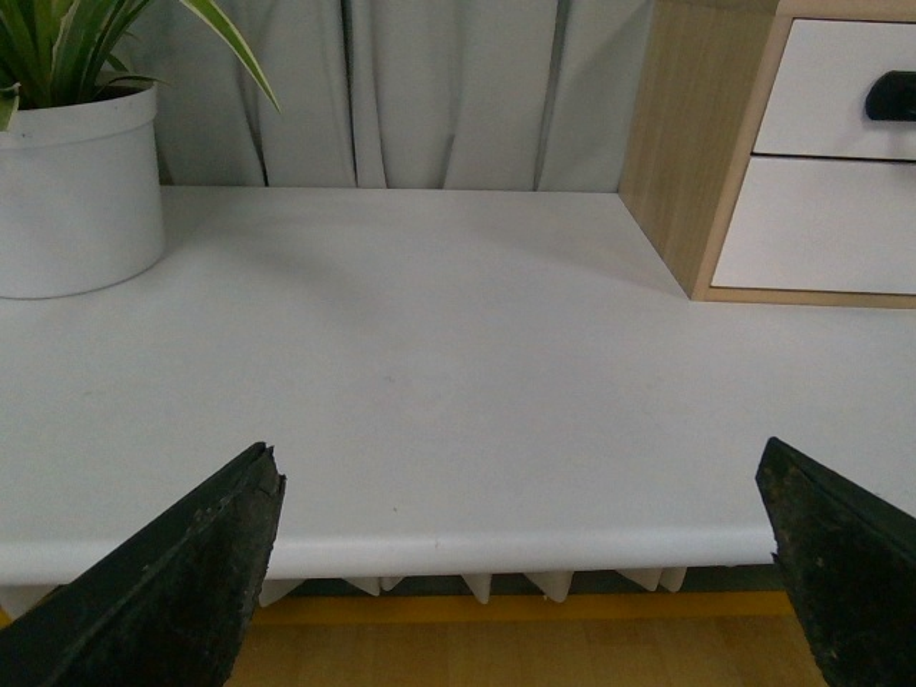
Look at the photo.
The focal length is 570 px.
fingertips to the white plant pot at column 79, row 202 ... 424 mm
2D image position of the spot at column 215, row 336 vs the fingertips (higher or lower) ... higher
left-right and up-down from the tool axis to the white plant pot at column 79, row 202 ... left 276 mm, down 41 mm
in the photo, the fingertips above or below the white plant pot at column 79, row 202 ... below
